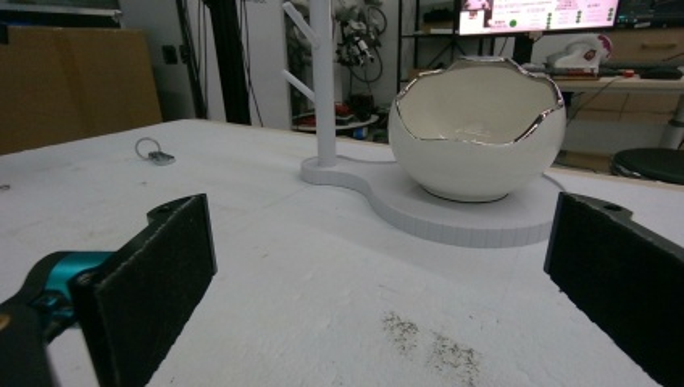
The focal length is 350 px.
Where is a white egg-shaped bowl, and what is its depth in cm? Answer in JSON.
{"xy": [476, 128], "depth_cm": 31.6}
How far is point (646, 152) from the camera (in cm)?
104.0
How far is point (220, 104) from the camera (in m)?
1.730
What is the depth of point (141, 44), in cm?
194.3
